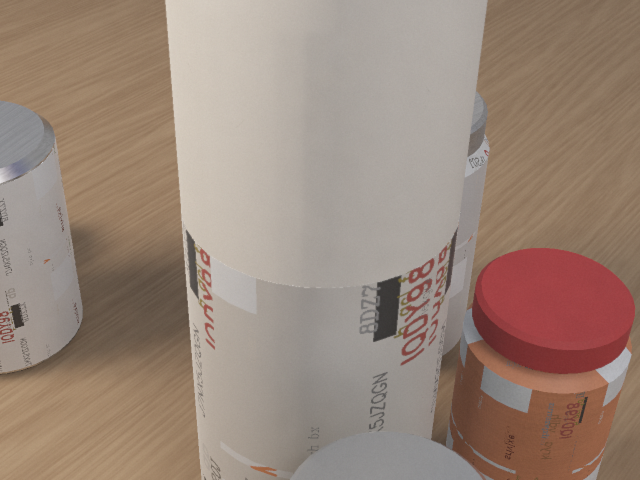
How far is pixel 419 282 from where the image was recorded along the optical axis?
29.2 centimetres

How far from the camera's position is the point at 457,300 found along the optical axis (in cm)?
46.0

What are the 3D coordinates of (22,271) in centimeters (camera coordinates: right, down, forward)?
(-13.0, 1.4, 43.5)

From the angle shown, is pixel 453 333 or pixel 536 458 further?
pixel 453 333

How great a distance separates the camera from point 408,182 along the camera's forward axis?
265 millimetres

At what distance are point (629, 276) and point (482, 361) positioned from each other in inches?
8.43

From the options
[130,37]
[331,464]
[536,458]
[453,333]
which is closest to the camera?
[331,464]

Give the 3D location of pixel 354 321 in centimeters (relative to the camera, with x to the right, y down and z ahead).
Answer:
(1.0, 2.4, 28.8)

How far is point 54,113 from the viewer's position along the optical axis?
66.5cm

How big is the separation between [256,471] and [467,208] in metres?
0.156

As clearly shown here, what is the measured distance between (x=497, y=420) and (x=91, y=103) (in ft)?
1.369

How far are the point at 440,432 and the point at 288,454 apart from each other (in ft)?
0.454

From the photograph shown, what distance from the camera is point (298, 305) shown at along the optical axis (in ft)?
0.929

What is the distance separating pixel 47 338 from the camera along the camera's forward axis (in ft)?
1.520

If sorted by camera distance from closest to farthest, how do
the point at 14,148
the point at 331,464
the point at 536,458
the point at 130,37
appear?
the point at 331,464 → the point at 536,458 → the point at 14,148 → the point at 130,37

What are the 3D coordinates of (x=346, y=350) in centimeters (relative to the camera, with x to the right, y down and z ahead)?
(0.8, 3.3, 29.4)

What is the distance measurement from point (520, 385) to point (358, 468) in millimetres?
91

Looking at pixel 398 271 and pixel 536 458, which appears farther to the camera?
pixel 536 458

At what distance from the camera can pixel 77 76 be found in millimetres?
708

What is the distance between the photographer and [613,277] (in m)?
0.363

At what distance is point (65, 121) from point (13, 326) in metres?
0.242

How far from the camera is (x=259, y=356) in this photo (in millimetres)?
300

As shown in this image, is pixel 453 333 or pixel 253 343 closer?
pixel 253 343
